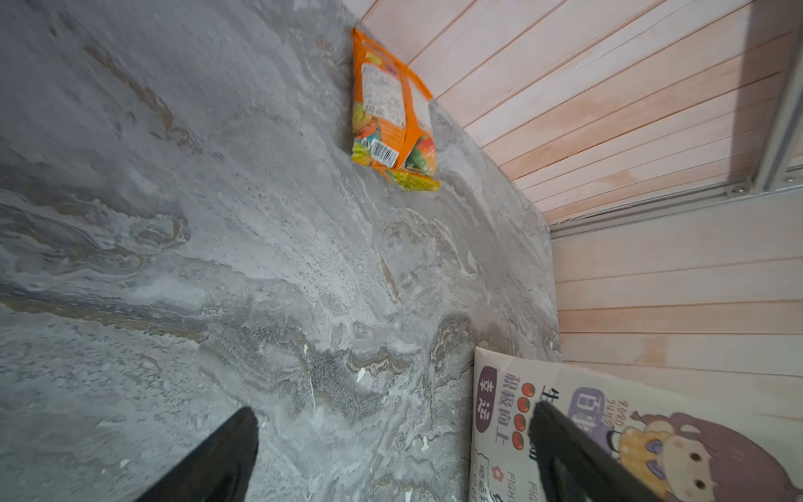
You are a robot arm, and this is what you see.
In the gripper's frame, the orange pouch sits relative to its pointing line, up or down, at 2.8 inches up.
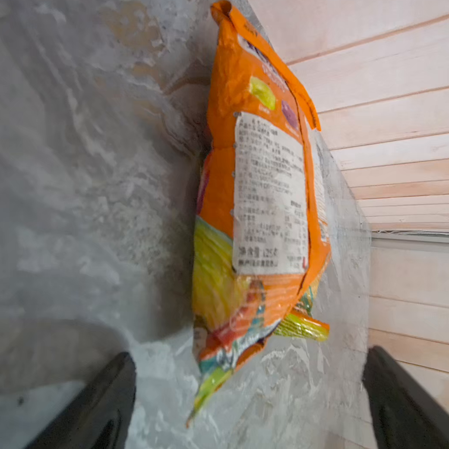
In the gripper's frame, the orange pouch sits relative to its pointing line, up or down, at 0.8 inches up.
